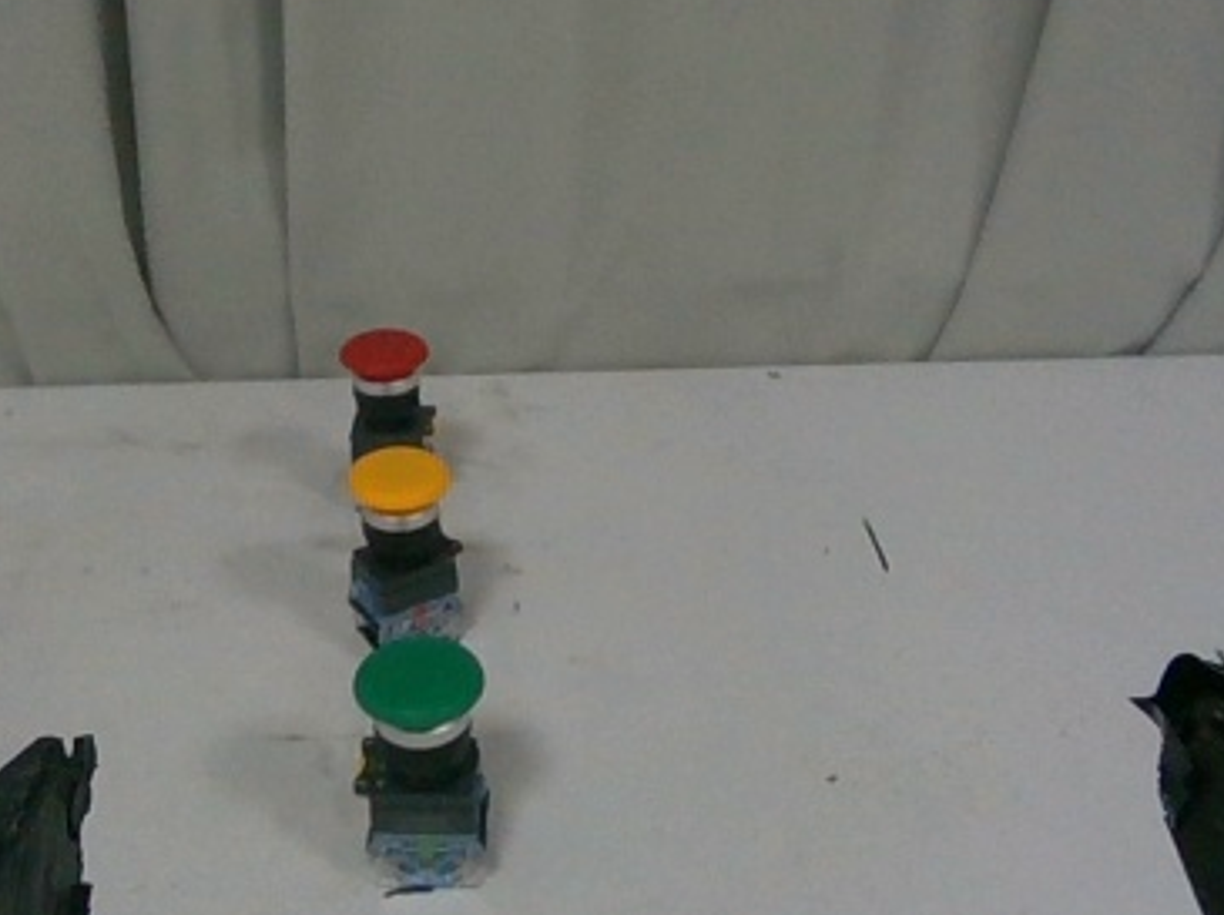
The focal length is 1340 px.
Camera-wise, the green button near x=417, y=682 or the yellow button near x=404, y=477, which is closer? The green button
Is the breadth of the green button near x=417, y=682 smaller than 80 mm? Yes
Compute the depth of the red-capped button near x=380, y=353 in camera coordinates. 568 mm
